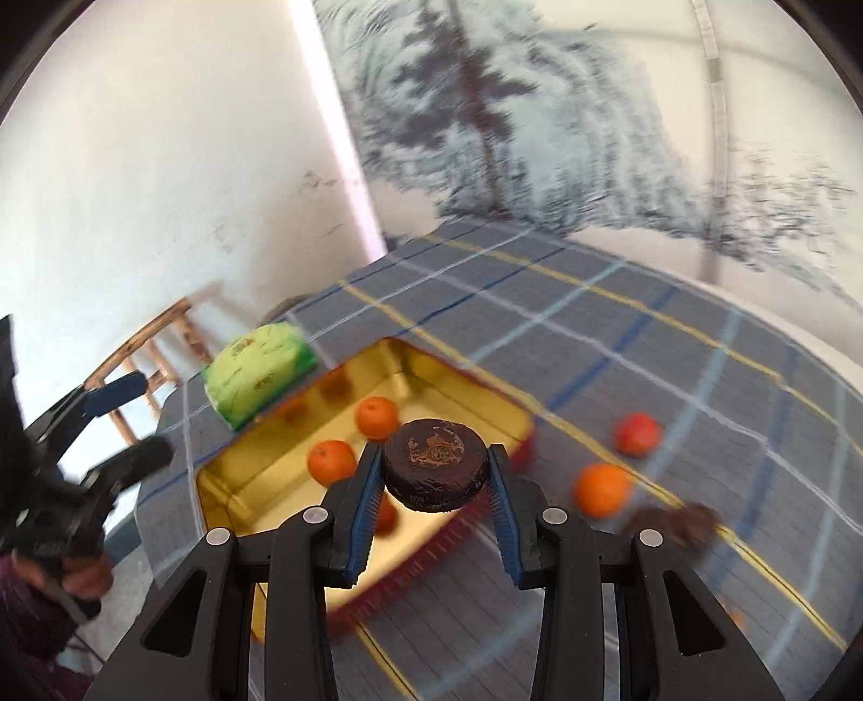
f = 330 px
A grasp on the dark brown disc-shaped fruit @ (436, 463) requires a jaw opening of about 3.5 cm.
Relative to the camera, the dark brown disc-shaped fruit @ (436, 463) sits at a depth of 10.6 cm.
